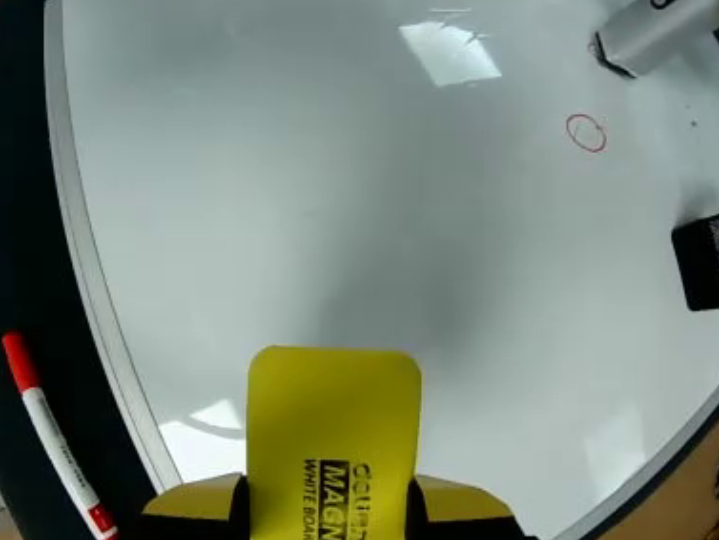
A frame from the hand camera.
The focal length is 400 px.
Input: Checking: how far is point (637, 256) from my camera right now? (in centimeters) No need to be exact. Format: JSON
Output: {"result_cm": 25}
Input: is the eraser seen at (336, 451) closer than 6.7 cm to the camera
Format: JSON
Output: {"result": false}
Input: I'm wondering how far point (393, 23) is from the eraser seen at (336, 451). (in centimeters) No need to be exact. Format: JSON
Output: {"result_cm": 27}
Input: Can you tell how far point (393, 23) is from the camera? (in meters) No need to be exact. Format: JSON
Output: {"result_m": 0.25}
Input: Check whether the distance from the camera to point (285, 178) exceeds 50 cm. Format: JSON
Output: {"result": false}
